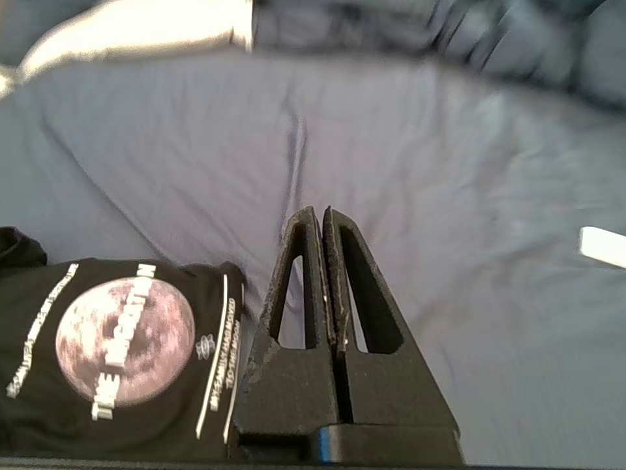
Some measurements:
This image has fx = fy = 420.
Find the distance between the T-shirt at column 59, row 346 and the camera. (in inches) approximately 15.3 in
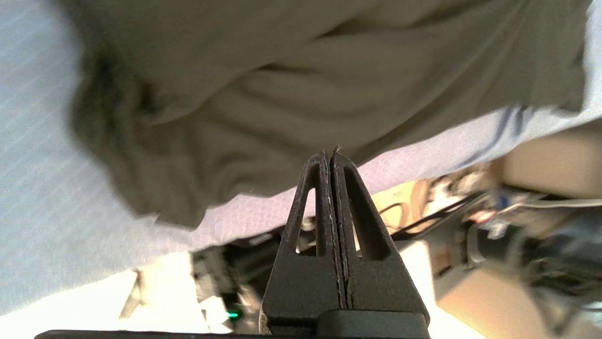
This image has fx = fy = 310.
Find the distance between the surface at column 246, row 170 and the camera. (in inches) approximately 8.2 in
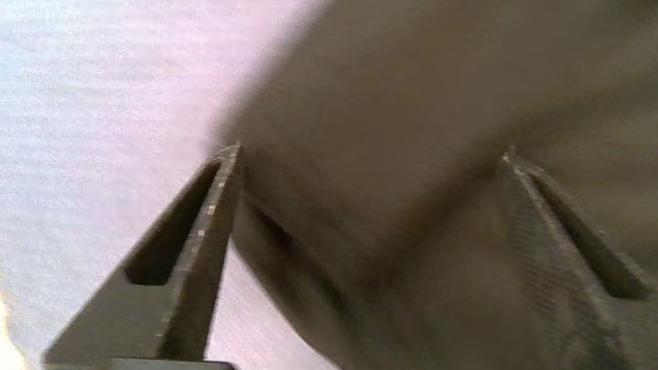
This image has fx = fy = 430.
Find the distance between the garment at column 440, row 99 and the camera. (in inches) approximately 4.4 in
